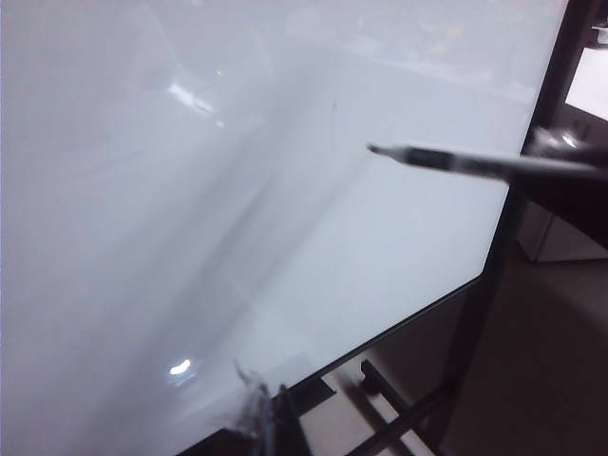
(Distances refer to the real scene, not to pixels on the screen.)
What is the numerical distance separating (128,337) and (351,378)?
3.500 feet

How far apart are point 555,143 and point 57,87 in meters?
0.27

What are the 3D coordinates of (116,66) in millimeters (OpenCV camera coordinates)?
(-110, -92, 243)

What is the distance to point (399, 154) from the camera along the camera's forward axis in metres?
0.27

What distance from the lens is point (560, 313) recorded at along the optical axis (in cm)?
146.8

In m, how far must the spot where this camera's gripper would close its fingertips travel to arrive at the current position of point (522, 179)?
0.19

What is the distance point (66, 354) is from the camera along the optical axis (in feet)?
1.05

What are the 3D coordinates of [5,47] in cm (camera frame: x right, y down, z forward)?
(-15.1, -9.0, 21.1)

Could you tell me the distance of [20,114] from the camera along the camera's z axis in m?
0.23

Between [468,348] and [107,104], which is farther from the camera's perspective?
[468,348]

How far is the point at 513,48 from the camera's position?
436mm

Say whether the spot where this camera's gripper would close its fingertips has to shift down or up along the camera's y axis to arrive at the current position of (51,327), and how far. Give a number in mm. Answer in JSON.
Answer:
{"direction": "down", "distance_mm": 31}

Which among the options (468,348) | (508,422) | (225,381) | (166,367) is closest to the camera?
(166,367)

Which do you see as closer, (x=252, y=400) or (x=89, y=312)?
(x=89, y=312)

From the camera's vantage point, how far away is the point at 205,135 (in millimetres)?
294

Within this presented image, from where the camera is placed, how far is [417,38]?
0.36 metres

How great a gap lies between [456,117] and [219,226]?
26.7 centimetres

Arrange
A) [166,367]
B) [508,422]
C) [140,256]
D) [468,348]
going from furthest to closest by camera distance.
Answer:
[508,422]
[468,348]
[166,367]
[140,256]

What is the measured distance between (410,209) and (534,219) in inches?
52.08

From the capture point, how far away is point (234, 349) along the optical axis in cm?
43.1

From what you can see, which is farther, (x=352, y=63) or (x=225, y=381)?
(x=225, y=381)

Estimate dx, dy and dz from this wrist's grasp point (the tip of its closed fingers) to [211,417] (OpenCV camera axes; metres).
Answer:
(-0.100, 0.167, 0.376)

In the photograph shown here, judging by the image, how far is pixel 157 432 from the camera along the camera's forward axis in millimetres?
430

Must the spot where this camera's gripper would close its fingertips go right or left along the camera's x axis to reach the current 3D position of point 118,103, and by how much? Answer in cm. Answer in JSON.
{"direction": "left", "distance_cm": 10.4}

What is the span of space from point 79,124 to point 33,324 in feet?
0.47

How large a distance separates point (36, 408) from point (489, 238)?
577mm

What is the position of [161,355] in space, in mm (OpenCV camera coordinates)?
(-131, 111, 378)
